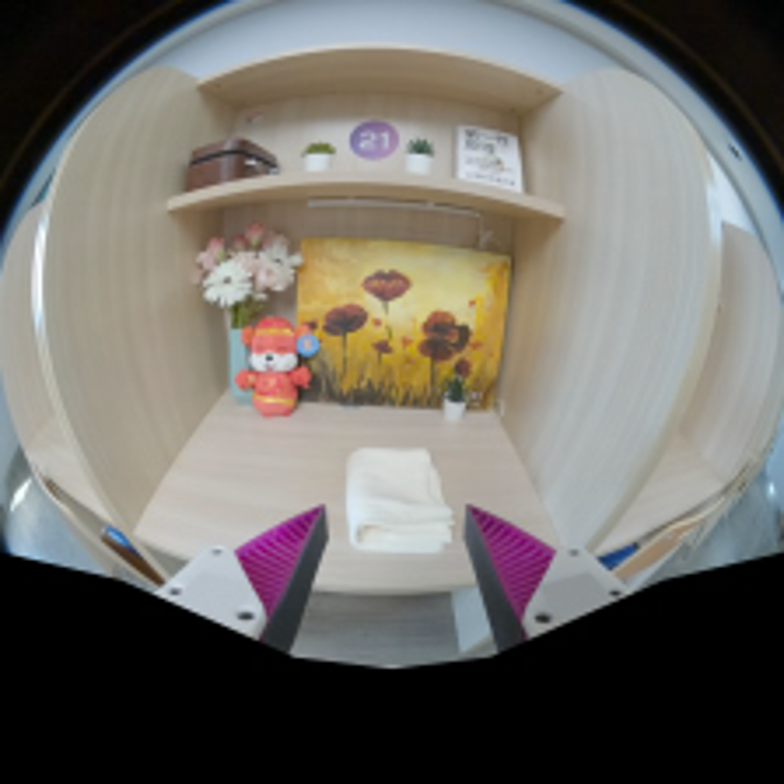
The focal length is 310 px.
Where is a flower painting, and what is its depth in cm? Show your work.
Position in the image: (393, 323)
Opposite edges: (395, 405), (406, 241)
Size in the image = sqrt((406 - 395)**2 + (405 - 241)**2) = 164 px
Actual size ~ 38.8 cm
Distance from the camera = focal length * actual size / size in the image = 310 * 38.8 / 164 = 73.3 cm
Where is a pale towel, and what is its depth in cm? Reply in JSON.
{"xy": [393, 495], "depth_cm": 43.9}
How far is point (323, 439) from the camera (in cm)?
62.9
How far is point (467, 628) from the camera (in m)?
0.77
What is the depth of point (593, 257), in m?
0.35
